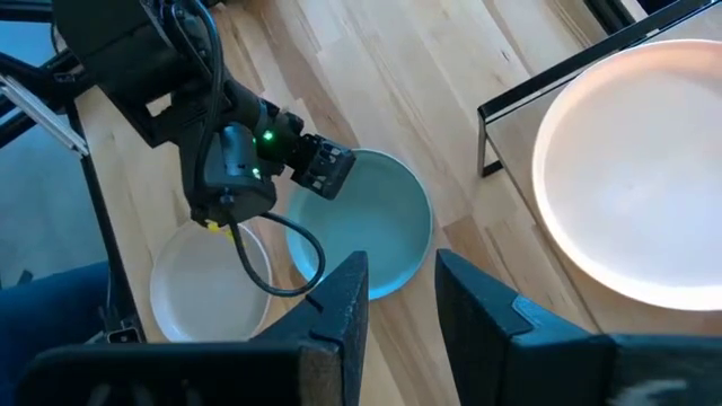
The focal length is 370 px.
left or right from the gripper to the peach plate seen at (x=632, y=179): Right
end effector approach distance the peach plate: 164mm
